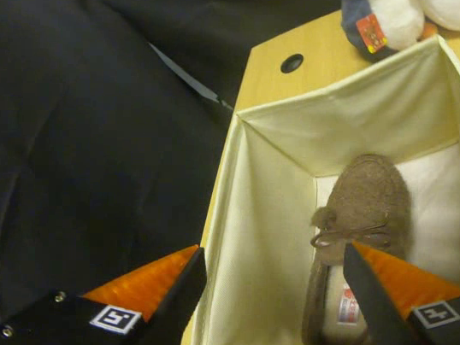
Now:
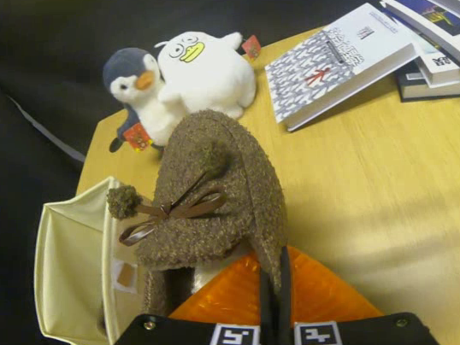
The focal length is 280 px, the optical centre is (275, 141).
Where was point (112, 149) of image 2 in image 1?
[286, 70]
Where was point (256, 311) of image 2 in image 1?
on the gripper
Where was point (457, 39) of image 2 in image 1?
out of view
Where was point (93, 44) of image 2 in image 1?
out of view
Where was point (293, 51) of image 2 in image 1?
out of view
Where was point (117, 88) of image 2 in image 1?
out of view
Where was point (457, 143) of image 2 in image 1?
out of view
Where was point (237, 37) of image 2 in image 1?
out of view
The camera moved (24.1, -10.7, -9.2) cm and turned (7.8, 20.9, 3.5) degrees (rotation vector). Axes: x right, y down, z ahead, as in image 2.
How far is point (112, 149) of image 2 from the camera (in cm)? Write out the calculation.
In image 1: (286, 70)
Lens distortion: too large to triangulate
Depth ≈ 62.3 cm
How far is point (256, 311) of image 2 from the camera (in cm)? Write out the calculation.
In image 1: it moves with the camera, so can't triangulate
Depth ≈ 8.4 cm
